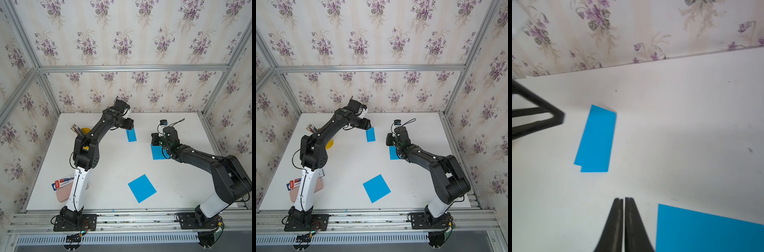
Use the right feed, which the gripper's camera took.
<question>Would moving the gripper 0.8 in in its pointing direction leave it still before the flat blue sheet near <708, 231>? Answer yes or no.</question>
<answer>Yes</answer>
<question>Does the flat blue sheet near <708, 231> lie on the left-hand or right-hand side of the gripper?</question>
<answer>Right, no doubt.</answer>
